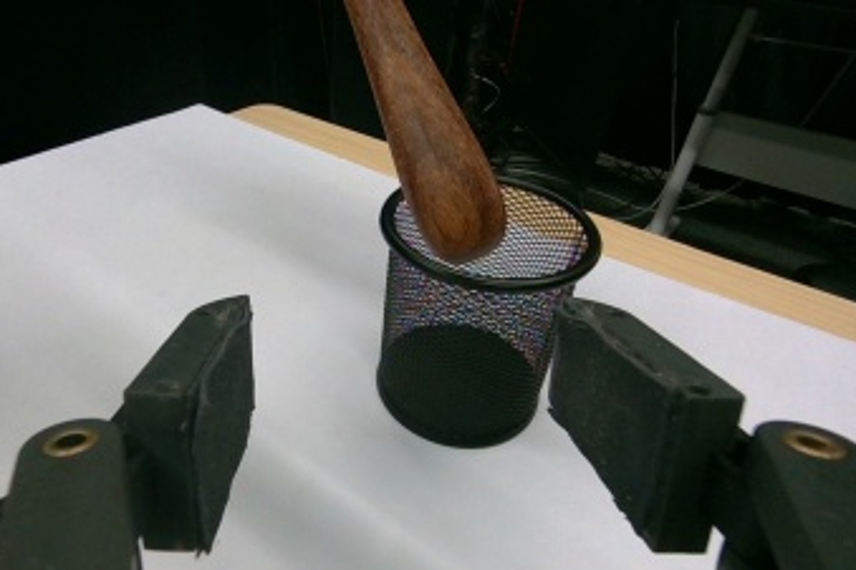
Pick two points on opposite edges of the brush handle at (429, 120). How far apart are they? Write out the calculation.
Actual size ≈ 2.3 cm
Edges: (388, 140), (457, 108)
Apparent size = sqrt((457 - 388)^2 + (140 - 108)^2) = 76 px
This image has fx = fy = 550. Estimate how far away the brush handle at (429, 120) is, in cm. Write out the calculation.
Distance from the camera = focal length * actual size / apparent size = 550 * 2.3 / 76 = 16.6 cm
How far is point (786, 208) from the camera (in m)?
1.748
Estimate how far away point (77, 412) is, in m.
0.265
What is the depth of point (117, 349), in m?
0.300
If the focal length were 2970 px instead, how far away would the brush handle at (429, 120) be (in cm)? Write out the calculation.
Distance from the camera = focal length * actual size / apparent size = 2970 * 2.3 / 76 = 89.9 cm
